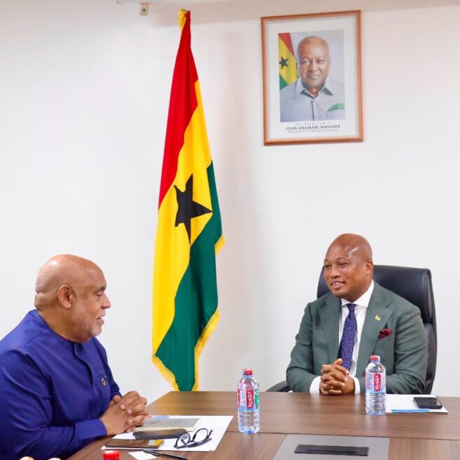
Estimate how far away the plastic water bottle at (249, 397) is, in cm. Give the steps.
Opposite edges: (248, 368), (248, 434)
Actual size across the view ≈ 21.2 cm
Apparent size = 434 - 368 = 66 px
Focal length ≈ 760 px
Depth = focal length * actual size / apparent size = 760 * 21.2 / 66 = 244.1 cm
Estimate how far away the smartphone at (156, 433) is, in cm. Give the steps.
Opposite edges: (132, 435), (187, 432)
Actual size across the view ≈ 16.9 cm
Apparent size = sqrt((187 - 132)^2 + (435 - 432)^2) = 55 px
Depth = focal length * actual size / apparent size = 760 * 16.9 / 55 = 233.5 cm
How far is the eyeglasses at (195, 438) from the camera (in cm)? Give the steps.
Opposite edges: (174, 444), (212, 433)
Actual size across the view ≈ 12.1 cm
Apparent size = sqrt((212 - 174)^2 + (444 - 433)^2) = 40 px
Depth = focal length * actual size / apparent size = 760 * 12.1 / 40 = 229.9 cm
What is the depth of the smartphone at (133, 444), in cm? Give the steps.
Opposite edges: (105, 444), (161, 444)
Actual size across the view ≈ 16.9 cm
Apparent size = 161 - 105 = 56 px
Depth = focal length * actual size / apparent size = 760 * 16.9 / 56 = 229.4 cm
